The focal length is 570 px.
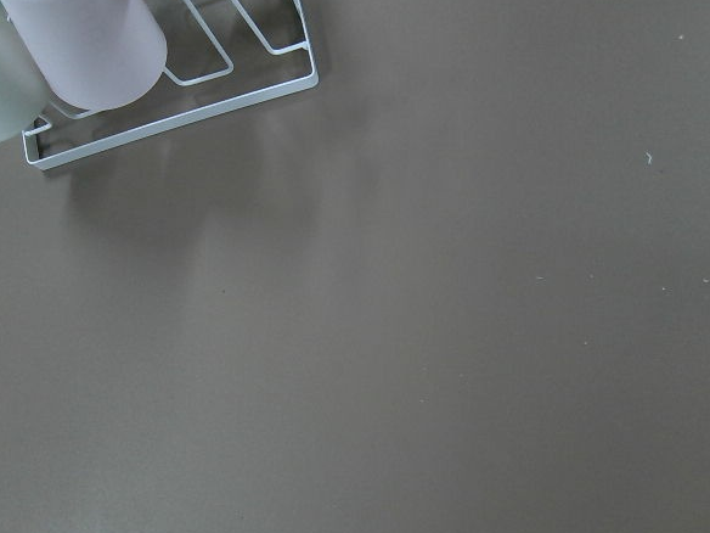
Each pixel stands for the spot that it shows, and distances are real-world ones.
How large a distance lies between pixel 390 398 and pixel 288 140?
19.5 centimetres

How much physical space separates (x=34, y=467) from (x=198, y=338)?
15.1 cm

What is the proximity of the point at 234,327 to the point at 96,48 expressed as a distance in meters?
0.191

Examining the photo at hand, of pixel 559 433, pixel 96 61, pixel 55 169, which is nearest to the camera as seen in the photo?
pixel 96 61

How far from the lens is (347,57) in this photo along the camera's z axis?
0.413 meters

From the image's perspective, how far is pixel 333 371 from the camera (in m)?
0.378

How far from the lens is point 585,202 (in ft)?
1.225

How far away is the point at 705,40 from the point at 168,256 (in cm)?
39.4

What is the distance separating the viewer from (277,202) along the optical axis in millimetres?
402

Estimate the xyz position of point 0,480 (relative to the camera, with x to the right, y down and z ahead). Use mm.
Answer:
(-256, 154, 397)

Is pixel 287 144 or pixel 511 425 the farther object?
pixel 287 144

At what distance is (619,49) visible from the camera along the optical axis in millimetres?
387

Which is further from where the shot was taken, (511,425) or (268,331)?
(268,331)

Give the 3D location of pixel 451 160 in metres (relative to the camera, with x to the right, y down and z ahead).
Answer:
(0.066, -0.073, 0.390)

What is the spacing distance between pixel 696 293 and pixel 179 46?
399 millimetres

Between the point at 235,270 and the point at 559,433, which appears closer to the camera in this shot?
the point at 559,433

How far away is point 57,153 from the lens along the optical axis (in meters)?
0.433

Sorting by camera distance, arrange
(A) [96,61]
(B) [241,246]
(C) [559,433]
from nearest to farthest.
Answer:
1. (A) [96,61]
2. (C) [559,433]
3. (B) [241,246]

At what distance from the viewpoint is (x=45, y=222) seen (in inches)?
16.75

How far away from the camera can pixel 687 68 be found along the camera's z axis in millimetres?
378

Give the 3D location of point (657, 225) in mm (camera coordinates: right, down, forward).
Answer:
(192, -26, 365)

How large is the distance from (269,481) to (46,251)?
9.40 inches

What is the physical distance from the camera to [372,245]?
0.388 metres
